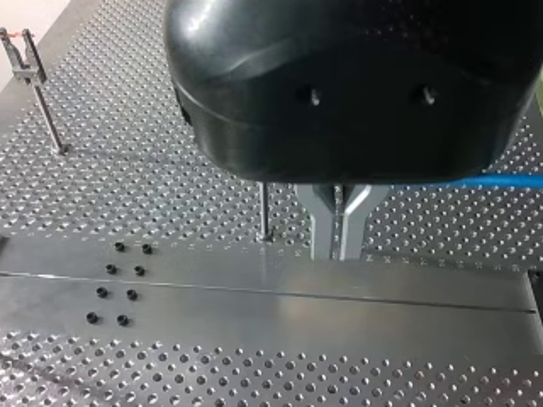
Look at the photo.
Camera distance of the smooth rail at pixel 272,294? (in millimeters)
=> 539
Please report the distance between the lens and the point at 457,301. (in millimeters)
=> 528
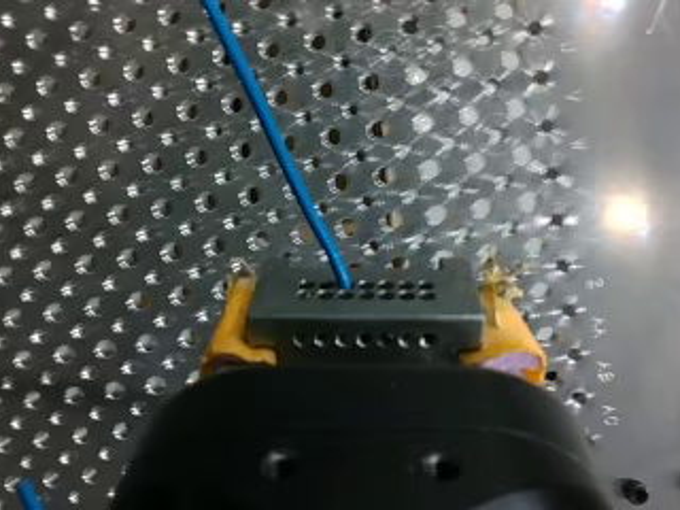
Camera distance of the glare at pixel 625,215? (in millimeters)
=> 282
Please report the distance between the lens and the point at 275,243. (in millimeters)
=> 299
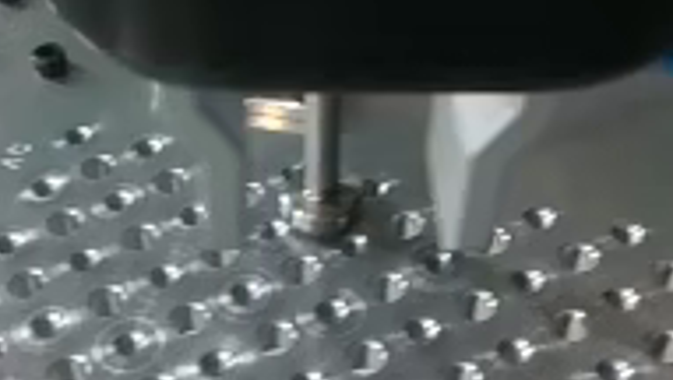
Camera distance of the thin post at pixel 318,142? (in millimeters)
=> 241
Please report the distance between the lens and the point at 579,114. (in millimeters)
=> 286
